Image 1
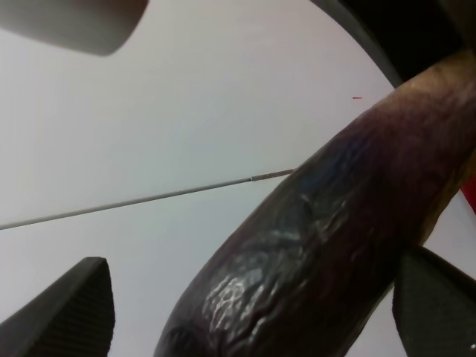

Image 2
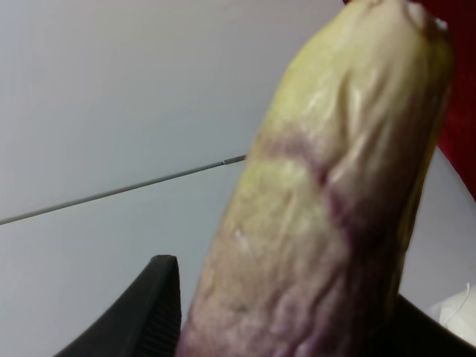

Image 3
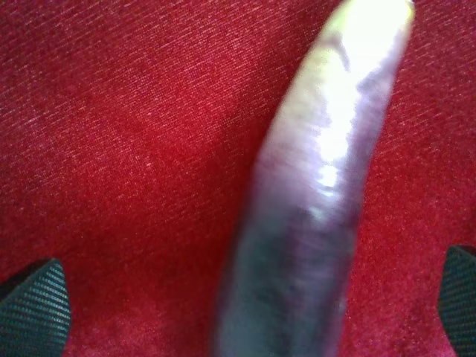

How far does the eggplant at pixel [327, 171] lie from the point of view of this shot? Somewhere near 155 mm.
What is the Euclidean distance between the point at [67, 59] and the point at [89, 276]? About 85 mm.
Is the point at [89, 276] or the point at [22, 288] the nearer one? The point at [22, 288], I think.
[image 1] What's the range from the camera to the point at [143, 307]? The depth is 354 mm.
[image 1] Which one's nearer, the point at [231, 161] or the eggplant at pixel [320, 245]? The eggplant at pixel [320, 245] sits closer.
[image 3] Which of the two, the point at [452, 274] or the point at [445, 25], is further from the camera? The more distant is the point at [445, 25].
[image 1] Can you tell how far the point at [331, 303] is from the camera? Close to 101 mm.
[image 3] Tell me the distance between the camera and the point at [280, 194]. 158 mm or so.
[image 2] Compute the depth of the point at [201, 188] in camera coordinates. Roughly 378 mm.
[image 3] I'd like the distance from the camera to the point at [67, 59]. Roughly 167 mm from the viewpoint.
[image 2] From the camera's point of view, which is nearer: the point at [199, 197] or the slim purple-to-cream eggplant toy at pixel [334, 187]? I'd say the slim purple-to-cream eggplant toy at pixel [334, 187].
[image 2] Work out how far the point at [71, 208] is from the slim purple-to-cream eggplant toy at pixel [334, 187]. They're about 316 mm apart.
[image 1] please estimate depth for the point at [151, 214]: I'd say 384 mm.
